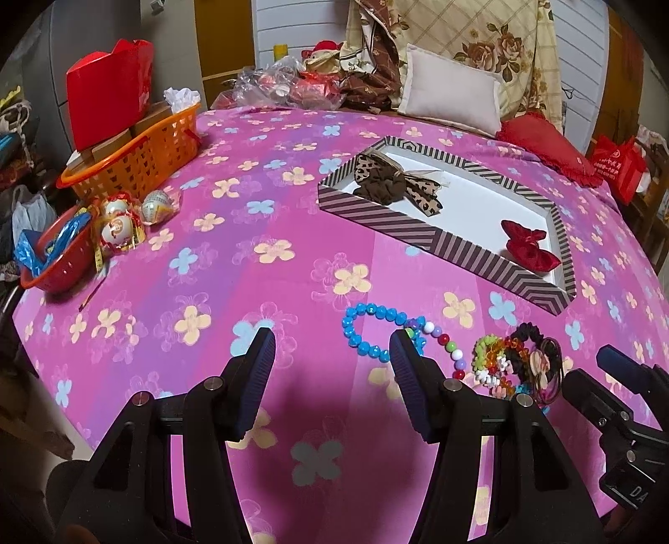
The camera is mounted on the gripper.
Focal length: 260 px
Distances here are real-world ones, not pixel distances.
Judging from the image, how far is point (315, 263) from point (367, 111)? Answer: 791mm.
how far past point (251, 93) is point (367, 111), depth-wise Answer: 121mm.
What's the camera depth reading for point (272, 419)? Answer: 162mm.
What's the as-the-crow-flies distance from point (251, 93) to point (142, 140)? Answer: 531mm.
